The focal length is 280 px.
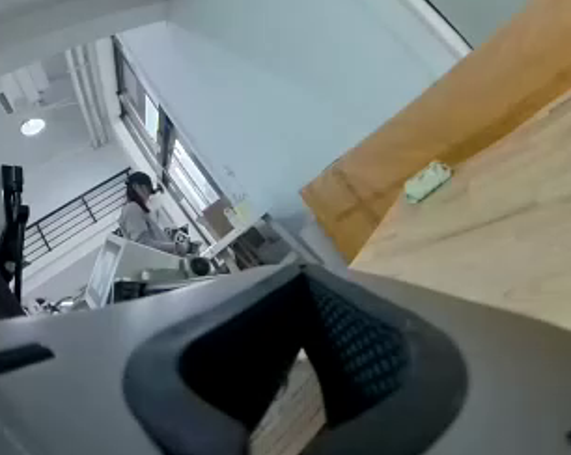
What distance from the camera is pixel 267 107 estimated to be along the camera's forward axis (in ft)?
4.966

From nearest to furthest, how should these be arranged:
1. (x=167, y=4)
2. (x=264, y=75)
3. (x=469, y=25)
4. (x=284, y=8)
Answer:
1. (x=469, y=25)
2. (x=284, y=8)
3. (x=264, y=75)
4. (x=167, y=4)

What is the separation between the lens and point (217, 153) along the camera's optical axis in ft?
7.695

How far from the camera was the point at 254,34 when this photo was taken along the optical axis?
3.965ft

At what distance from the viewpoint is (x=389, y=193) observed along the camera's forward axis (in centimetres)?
120.1

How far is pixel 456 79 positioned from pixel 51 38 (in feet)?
7.279

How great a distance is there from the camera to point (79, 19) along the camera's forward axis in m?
1.255

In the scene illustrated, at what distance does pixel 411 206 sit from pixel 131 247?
2.726 ft

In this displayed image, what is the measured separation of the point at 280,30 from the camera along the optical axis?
108.6cm

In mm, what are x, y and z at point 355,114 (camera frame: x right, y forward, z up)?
(311, 1138, 481)

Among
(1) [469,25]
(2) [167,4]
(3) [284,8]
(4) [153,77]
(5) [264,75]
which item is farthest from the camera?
(4) [153,77]

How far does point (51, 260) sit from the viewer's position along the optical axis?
4613 mm

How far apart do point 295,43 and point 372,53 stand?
0.402 metres

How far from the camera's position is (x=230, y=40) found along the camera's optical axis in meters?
1.356

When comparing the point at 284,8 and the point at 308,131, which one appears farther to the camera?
the point at 308,131

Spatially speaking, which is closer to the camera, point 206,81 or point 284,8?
point 284,8

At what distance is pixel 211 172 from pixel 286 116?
1.427 metres

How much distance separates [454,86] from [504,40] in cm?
21.8

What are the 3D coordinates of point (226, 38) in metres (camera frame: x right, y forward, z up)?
(-0.367, 1.363, 1.071)

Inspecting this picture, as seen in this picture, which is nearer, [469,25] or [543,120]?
[543,120]

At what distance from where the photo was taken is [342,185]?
1.385 metres

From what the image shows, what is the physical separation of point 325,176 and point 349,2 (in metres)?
0.852

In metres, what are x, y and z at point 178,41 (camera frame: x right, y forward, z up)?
(-0.854, 1.735, 1.337)
